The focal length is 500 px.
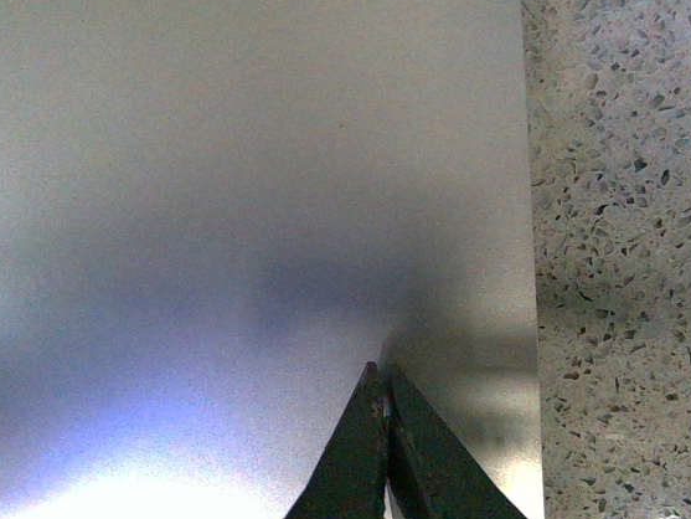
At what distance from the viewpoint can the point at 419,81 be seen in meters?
0.105

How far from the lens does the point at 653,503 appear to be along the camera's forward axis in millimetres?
117

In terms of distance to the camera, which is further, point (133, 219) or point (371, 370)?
point (133, 219)

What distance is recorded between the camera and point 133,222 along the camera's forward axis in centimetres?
11.7

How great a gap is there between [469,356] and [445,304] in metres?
0.012

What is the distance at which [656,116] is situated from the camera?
0.115 meters

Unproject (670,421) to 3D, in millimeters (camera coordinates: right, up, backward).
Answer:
(75, -38, -116)

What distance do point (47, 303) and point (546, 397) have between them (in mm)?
126

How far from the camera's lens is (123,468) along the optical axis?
0.117m

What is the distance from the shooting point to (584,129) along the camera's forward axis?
118mm

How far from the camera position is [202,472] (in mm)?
113

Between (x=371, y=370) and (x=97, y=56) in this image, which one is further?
(x=97, y=56)

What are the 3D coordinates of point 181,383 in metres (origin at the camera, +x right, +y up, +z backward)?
(-0.038, -0.029, -0.114)

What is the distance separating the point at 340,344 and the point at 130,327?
0.051m

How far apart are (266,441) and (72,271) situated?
64 mm

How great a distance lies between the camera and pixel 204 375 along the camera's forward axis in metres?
0.113

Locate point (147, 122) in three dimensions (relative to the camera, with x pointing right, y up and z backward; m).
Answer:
(-0.047, 0.033, -0.116)

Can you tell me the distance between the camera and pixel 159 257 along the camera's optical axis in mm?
115

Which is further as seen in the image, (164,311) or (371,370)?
(164,311)

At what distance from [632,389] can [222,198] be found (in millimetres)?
105

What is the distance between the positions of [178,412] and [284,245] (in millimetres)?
47
